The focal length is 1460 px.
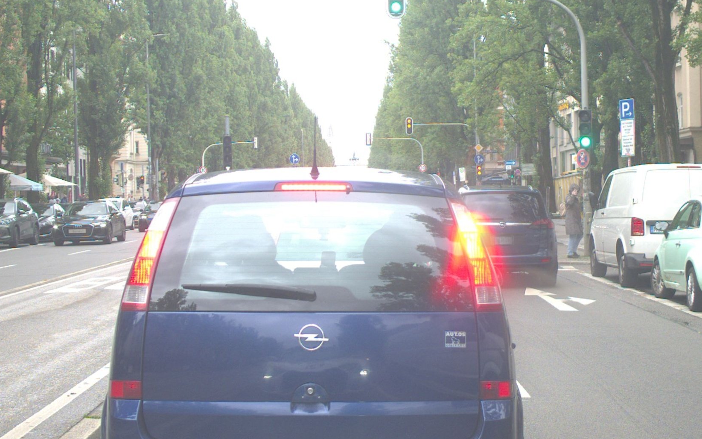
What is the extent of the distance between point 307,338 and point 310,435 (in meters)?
0.35

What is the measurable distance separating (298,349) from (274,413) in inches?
10.3

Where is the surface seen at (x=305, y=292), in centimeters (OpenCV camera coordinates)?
(-18, 29, 593)

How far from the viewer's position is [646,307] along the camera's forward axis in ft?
63.4

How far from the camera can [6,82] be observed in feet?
203

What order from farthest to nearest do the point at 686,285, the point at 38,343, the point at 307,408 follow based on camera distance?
the point at 686,285 > the point at 38,343 > the point at 307,408

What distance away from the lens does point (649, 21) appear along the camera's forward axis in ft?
146

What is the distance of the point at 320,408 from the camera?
5.32 meters

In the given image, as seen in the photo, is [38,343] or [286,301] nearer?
[286,301]

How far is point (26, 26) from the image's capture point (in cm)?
6287

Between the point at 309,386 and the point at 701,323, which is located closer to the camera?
the point at 309,386

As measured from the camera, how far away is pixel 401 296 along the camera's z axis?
5.89m

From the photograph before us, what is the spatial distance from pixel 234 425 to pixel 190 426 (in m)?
0.17

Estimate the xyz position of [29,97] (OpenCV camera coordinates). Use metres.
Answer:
(-15.05, -5.65, 68.53)

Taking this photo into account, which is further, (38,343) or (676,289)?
(676,289)

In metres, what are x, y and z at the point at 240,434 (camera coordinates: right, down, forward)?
(-0.40, 0.78, 5.37)

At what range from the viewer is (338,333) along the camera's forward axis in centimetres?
533

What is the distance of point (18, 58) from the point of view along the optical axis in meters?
62.5

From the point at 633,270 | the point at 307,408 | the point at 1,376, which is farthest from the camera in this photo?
the point at 633,270

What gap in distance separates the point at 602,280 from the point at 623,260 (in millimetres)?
1158

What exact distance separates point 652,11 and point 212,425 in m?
41.0

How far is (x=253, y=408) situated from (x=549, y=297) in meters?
16.2

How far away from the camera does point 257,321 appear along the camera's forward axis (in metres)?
5.45
